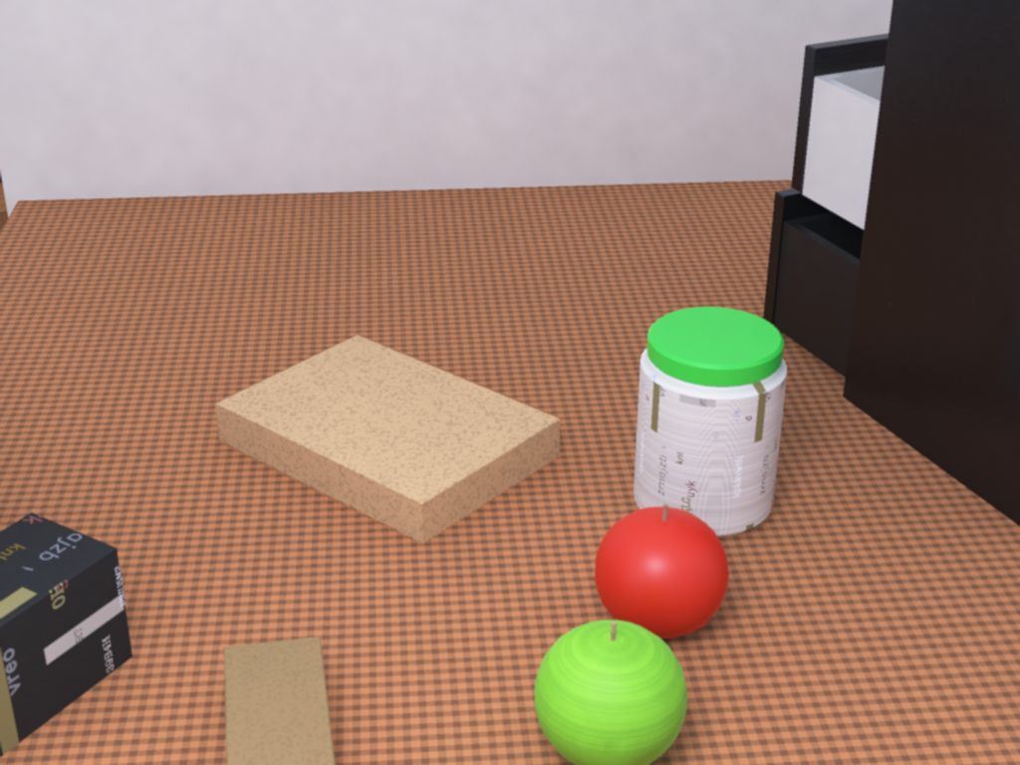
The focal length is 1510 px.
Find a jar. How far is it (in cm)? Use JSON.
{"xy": [710, 416], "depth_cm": 89.1}
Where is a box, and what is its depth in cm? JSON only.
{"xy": [389, 435], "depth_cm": 98.7}
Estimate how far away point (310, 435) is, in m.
0.987
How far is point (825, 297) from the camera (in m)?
1.113
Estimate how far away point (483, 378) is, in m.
1.121
